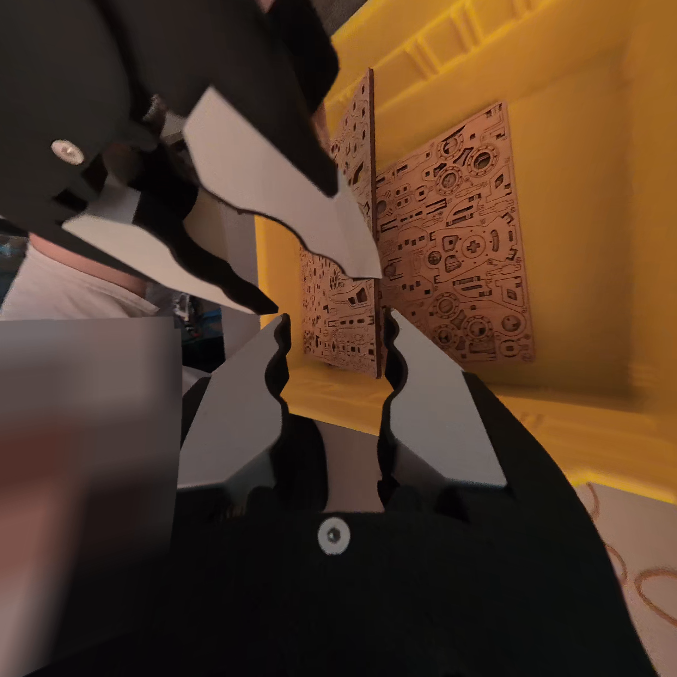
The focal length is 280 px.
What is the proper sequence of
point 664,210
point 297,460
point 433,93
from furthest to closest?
point 297,460
point 433,93
point 664,210

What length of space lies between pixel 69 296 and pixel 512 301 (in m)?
0.438

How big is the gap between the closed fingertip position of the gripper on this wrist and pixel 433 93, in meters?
0.155

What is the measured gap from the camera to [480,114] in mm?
186

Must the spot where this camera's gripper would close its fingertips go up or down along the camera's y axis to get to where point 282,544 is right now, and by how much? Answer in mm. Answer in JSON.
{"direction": "down", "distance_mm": 49}

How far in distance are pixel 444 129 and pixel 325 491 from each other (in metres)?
0.352

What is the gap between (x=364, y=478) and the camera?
0.285 meters

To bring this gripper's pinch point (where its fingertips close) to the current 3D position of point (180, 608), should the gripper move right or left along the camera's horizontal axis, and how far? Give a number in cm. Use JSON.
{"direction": "left", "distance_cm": 2.2}

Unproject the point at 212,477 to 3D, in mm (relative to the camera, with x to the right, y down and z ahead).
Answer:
(-28, 31, 63)

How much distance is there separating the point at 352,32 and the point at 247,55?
133mm

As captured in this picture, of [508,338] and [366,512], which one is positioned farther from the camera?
[508,338]

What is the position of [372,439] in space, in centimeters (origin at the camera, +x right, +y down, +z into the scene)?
(3.3, 9.8, 27.5)

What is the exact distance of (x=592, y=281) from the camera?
163 mm

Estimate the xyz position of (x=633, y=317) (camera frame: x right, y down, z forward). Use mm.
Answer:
(157, -11, 152)

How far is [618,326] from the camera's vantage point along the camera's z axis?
15.5 centimetres

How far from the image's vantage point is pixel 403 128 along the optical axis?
0.205 meters

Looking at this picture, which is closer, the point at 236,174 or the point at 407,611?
the point at 407,611

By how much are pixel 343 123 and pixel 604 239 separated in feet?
0.549

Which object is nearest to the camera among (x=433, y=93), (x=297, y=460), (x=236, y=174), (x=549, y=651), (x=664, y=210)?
(x=549, y=651)

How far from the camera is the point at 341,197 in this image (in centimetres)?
9.2

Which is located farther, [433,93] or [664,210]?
[433,93]

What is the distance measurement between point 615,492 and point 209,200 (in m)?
0.271

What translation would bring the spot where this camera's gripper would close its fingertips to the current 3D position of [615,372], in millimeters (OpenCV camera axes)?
(154, 32, 3)

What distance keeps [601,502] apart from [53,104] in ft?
0.912

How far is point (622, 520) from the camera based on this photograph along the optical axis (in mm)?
160

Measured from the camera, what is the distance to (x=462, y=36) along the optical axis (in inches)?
5.78

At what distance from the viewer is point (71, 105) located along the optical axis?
61 mm
